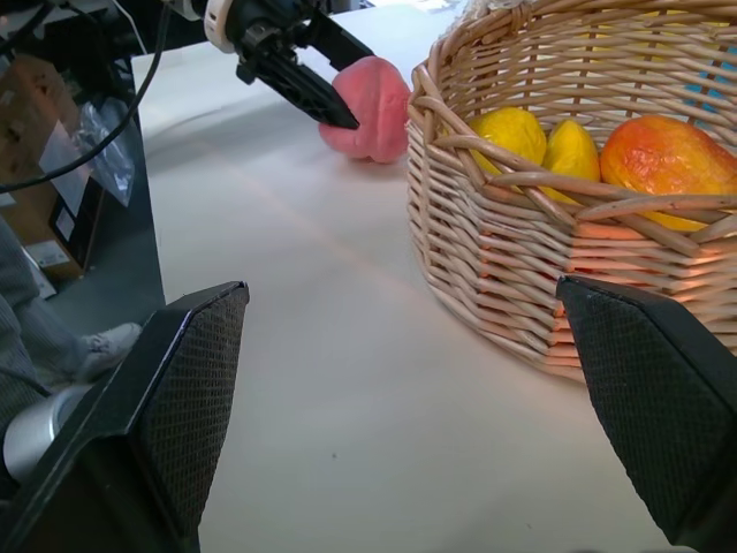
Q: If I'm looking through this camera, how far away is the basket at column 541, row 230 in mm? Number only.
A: 149
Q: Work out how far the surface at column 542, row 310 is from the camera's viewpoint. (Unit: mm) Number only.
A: 171
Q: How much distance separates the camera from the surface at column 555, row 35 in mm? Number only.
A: 255
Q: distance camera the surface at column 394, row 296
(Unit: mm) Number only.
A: 239
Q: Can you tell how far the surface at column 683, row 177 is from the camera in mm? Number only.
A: 201
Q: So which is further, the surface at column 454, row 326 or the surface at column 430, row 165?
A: surface at column 454, row 326
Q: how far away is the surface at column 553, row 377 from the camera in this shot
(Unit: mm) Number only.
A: 195
